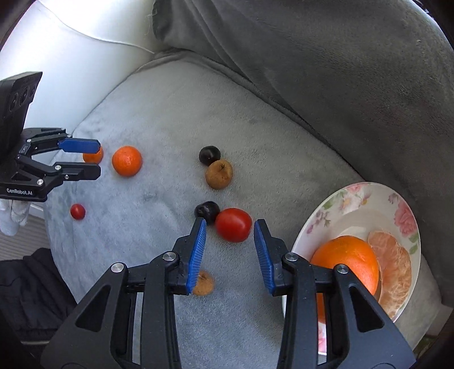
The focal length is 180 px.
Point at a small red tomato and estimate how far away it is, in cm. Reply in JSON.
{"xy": [234, 223], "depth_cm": 14.4}
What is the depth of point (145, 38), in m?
0.265
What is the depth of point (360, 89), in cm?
9.3
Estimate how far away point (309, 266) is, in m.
0.068
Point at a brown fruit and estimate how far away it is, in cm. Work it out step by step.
Pixel: (220, 173)
Opposite edges: (211, 187), (228, 161)
Size in pixels = sqrt((228 - 211)^2 + (187 - 161)^2) = 31 px
Actual size: about 2.9 cm
Depth = focal length * actual size / size in pixels = 180 * 2.9 / 31 = 16.8 cm
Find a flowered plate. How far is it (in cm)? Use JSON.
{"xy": [363, 208], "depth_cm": 13.6}
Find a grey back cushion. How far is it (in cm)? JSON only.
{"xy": [357, 62], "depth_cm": 7.7}
